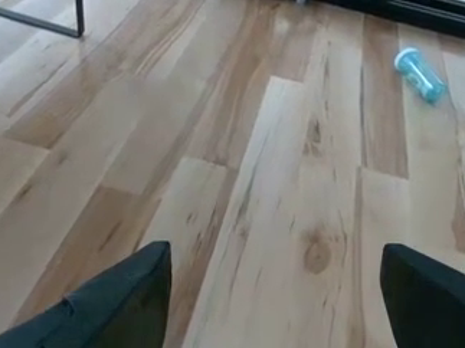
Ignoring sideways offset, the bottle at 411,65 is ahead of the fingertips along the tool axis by 16 in.
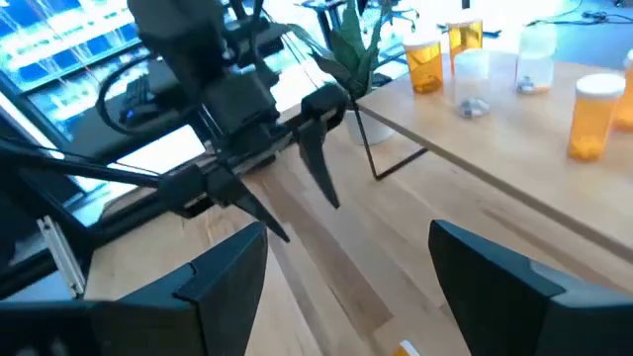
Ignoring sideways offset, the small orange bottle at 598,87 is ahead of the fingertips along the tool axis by 5 in.
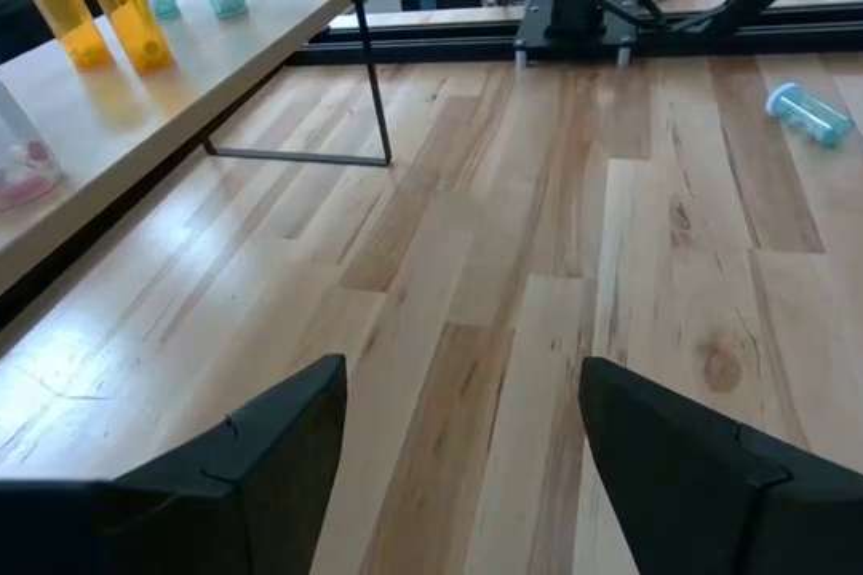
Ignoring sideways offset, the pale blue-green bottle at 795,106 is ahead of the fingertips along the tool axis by 13 in.
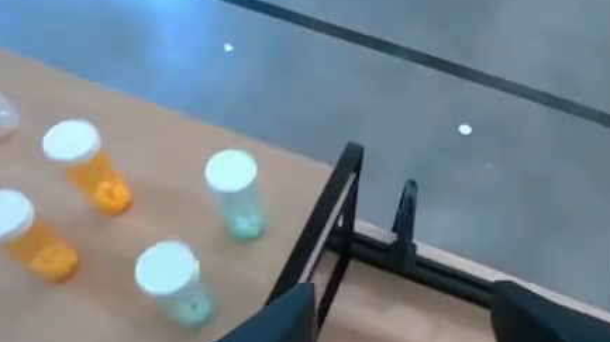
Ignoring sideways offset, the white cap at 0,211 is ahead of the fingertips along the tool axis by 4 in.
